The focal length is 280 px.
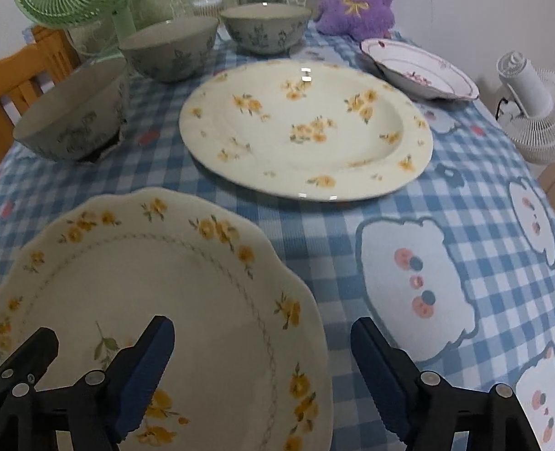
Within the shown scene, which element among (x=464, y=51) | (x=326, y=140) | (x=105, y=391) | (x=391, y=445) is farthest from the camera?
(x=464, y=51)

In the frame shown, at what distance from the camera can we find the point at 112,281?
0.149 meters

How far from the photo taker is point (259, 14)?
345 millimetres

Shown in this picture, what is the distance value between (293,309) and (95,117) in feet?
0.664

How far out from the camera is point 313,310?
118 mm

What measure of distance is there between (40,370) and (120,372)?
37 mm

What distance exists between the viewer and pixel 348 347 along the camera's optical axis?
0.143 m

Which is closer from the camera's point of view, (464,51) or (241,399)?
(241,399)

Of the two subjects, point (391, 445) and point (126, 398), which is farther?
point (391, 445)

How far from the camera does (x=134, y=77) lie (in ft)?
1.095

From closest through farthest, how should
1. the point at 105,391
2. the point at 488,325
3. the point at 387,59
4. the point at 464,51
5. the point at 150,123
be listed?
the point at 105,391 → the point at 488,325 → the point at 150,123 → the point at 387,59 → the point at 464,51

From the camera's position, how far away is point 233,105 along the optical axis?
239 millimetres

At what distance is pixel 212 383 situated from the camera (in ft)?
0.401

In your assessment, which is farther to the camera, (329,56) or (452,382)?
(329,56)

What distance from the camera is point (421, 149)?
18.7 cm

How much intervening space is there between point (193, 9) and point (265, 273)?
0.504 m

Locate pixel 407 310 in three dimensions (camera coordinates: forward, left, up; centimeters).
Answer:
(15.4, -8.1, -5.1)

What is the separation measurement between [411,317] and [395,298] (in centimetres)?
1.6

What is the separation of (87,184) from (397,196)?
0.265 meters

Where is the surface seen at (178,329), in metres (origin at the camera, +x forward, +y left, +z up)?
(0.138, 0.054, -0.056)

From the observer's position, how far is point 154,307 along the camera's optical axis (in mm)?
144

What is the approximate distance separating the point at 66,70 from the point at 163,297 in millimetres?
627

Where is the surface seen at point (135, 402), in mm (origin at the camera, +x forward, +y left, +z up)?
(63, 42, -52)
